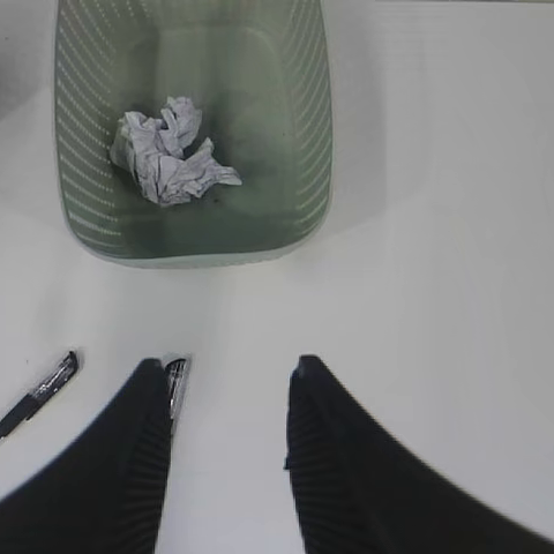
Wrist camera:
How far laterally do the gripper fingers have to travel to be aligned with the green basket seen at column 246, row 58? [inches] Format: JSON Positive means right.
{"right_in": 0.9}

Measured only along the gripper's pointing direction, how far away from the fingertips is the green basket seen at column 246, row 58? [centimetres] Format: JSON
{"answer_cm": 33.5}

